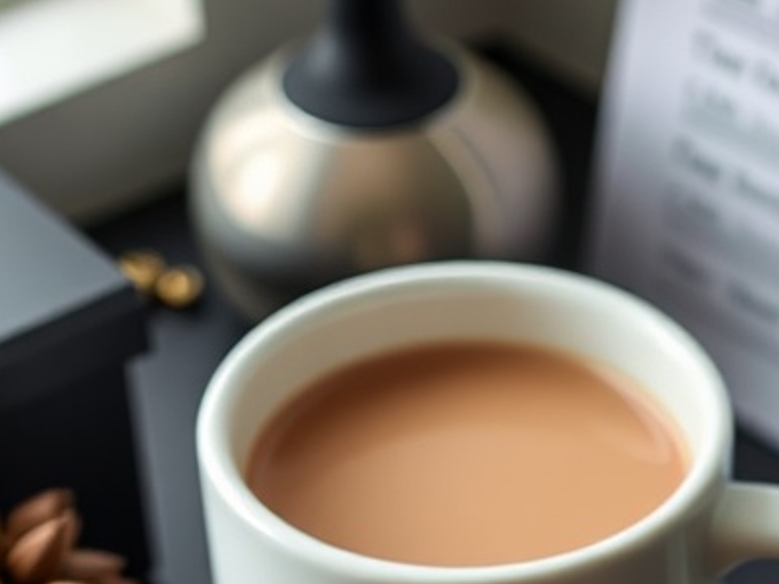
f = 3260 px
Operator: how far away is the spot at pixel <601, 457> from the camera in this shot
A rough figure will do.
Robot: 57 cm
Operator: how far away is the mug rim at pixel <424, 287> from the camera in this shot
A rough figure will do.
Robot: 58 cm
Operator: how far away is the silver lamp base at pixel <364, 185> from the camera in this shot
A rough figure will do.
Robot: 65 cm
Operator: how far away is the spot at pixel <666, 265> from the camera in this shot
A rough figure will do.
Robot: 69 cm
